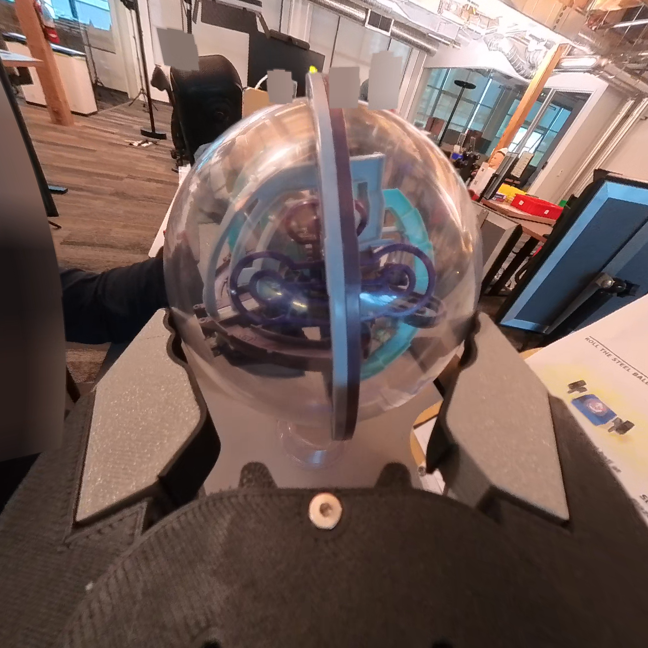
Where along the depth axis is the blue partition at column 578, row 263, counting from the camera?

52.0 cm.

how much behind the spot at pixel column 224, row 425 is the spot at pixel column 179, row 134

349.7 cm.

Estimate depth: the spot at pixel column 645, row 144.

489.0 cm.

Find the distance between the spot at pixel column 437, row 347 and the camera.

10.6 cm.

